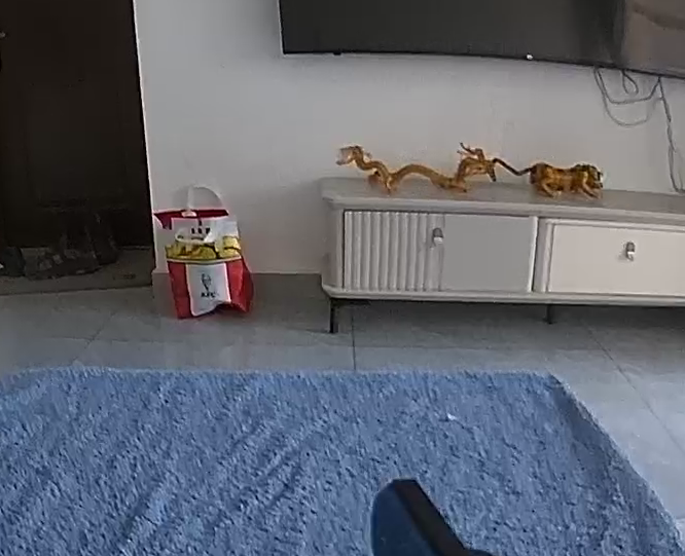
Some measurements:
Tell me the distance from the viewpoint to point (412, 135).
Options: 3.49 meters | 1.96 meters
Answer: 1.96 meters
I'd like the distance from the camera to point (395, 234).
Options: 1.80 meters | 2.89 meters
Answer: 1.80 meters
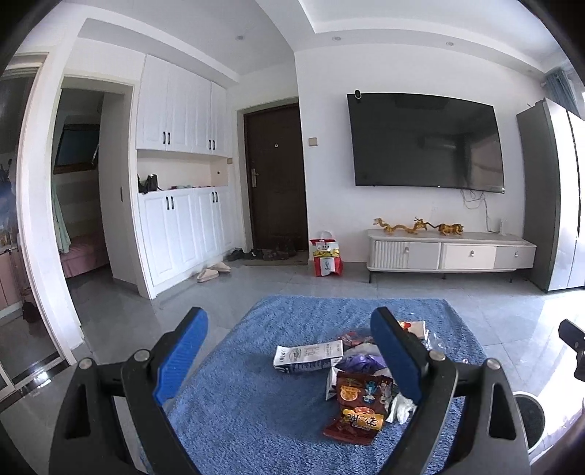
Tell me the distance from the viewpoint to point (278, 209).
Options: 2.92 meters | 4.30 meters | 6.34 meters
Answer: 2.92 meters
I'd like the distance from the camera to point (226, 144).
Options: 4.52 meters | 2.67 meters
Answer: 2.67 meters
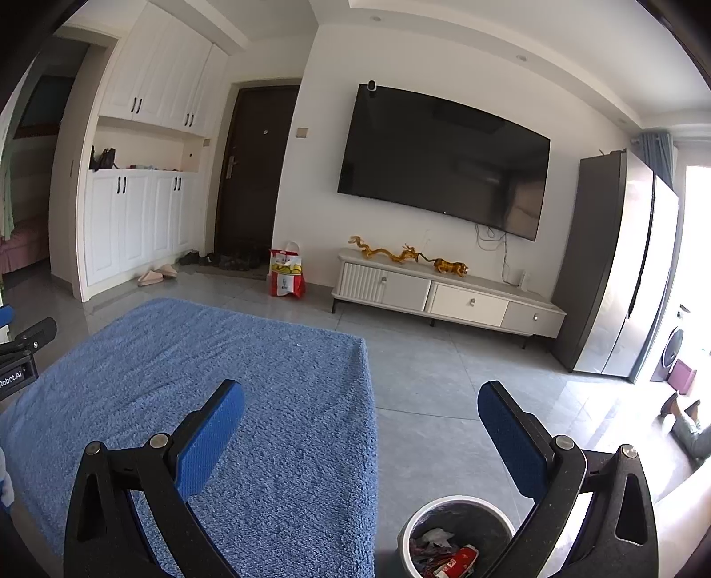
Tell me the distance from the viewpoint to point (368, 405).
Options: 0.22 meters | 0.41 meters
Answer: 0.41 meters
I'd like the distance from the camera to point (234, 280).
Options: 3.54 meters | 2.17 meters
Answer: 2.17 meters
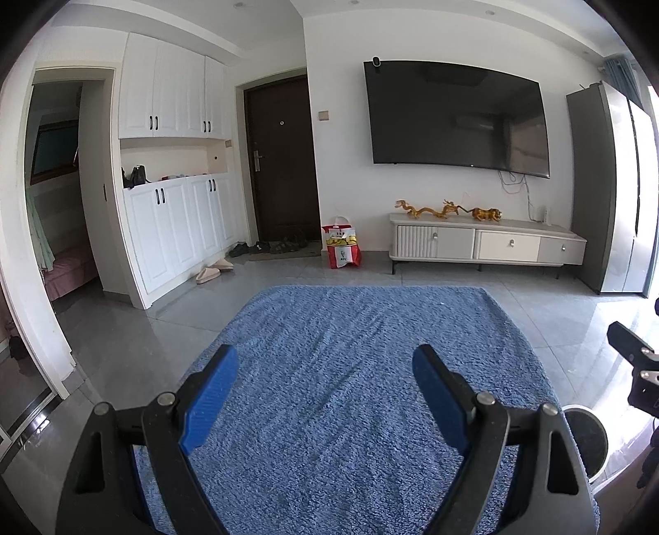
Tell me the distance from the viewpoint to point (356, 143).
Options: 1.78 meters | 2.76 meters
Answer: 1.78 meters
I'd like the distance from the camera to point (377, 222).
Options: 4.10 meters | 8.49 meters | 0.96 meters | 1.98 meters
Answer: 1.98 meters
